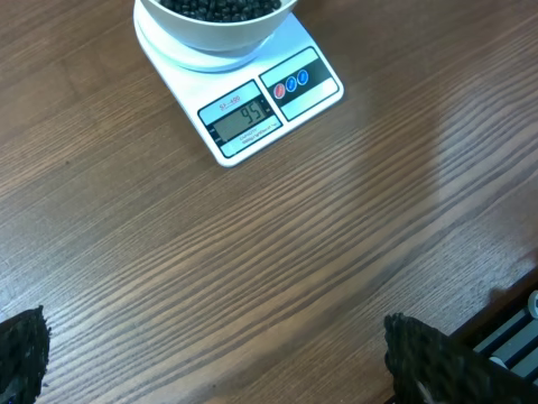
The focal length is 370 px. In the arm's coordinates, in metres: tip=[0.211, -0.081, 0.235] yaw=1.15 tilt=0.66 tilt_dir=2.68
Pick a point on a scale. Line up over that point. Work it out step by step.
Scale: pixel (250, 91)
Where the gripper would land: (215, 293)
Gap right in the picture ≈ 0.031 m
Gap up in the picture ≈ 0.192 m
Picture right, in the arm's axes = (cos(yaw), sin(yaw)) = (cos(1.15), sin(1.15)) = (0.408, 0.913)
Picture up, in the arm's axes = (-sin(yaw), cos(yaw)) = (-0.913, 0.408)
Move = gap right × picture right + gap up × picture up = 0.031 × (0.408, 0.913) + 0.192 × (-0.913, 0.408) = (-0.163, 0.107) m
Target = tip + move = (0.211, -0.081) + (-0.163, 0.107) = (0.048, 0.026) m
Distance to move = √((-0.163)² + 0.107²) = 0.195 m
Lined up before moving (within 0.02 m)? 0.195 ≥ 0.02, so no
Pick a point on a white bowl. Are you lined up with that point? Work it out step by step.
White bowl: pixel (218, 37)
Where the gripper would land: (215, 293)
Gap right in the picture ≈ -0.002 m
Gap up in the picture ≈ 0.204 m
Picture right, in the arm's axes = (cos(yaw), sin(yaw)) = (cos(1.15), sin(1.15)) = (0.408, 0.913)
Picture up, in the arm's axes = (-sin(yaw), cos(yaw)) = (-0.913, 0.408)
Move = gap right × picture right + gap up × picture up = -0.002 × (0.408, 0.913) + 0.204 × (-0.913, 0.408) = (-0.187, 0.081) m
Target = tip + move = (0.211, -0.081) + (-0.187, 0.081) = (0.024, 0.000) m
Distance to move = √((-0.187)² + 0.081²) = 0.204 m
Lined up (within 0.02 m)? 0.204 ≥ 0.02, so no
